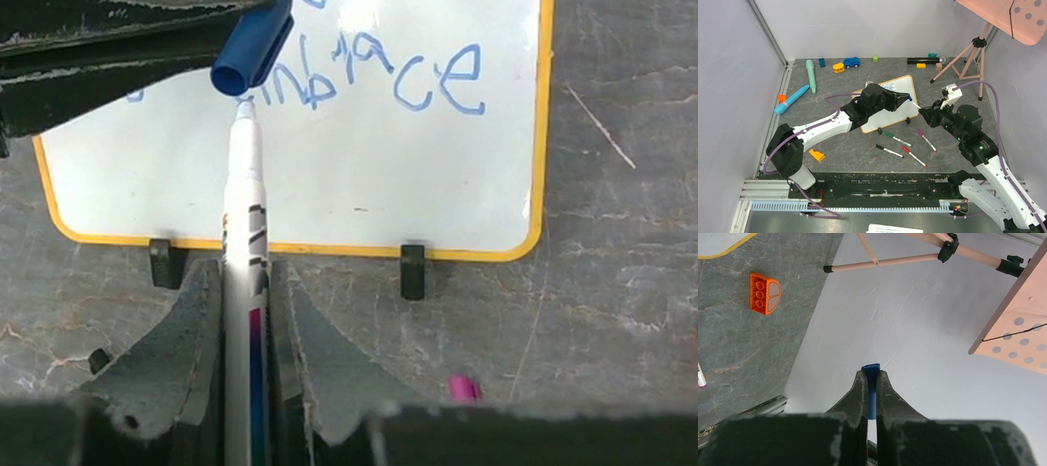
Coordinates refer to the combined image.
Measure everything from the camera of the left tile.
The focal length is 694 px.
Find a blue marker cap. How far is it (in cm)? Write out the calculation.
Position in the image: (252, 52)
Edges: (235, 27), (279, 54)
Apparent size = √((279 − 235)² + (54 − 27)²) = 52 px
Actual size ≈ 1.5 cm
Distance from the camera = focal length × actual size / apparent size = 694 × 1.5 / 52 = 20.0 cm
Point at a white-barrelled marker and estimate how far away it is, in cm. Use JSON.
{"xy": [242, 201], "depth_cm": 15.7}
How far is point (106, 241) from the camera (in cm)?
45.0
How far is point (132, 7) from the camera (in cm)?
17.7
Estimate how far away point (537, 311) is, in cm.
38.2
